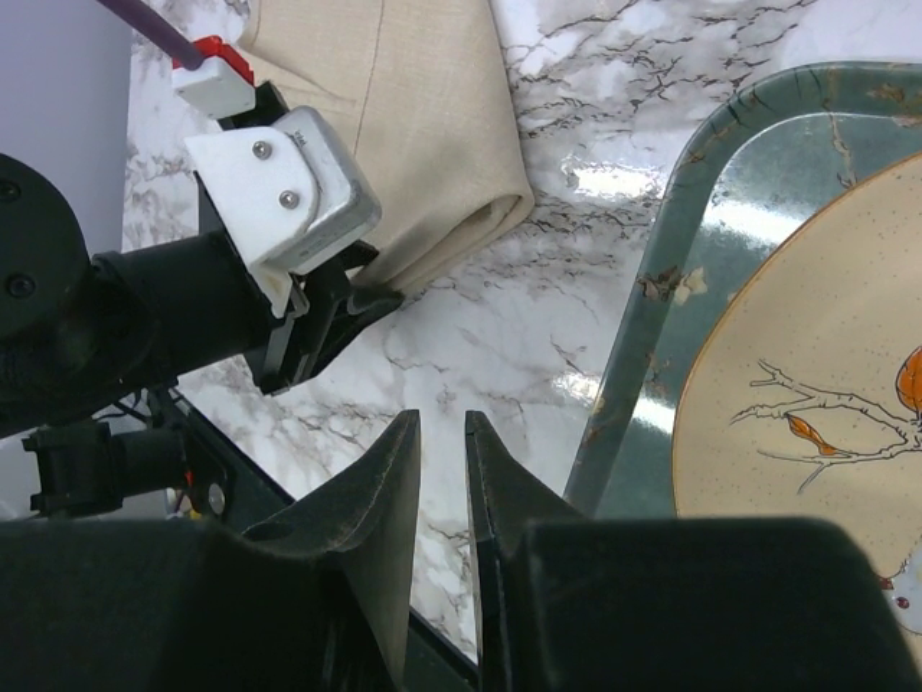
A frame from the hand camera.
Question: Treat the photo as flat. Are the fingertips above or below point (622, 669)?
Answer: above

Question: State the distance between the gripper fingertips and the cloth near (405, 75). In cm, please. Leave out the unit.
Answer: 26.4

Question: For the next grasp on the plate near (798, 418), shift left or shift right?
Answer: right

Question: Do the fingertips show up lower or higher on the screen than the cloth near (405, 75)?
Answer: lower

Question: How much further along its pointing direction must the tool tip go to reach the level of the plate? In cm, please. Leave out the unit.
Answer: 2.4

